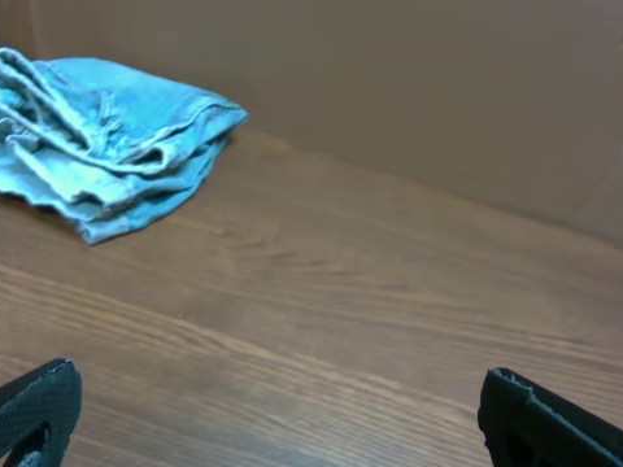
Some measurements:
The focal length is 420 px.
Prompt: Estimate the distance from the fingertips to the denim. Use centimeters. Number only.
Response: 39.0

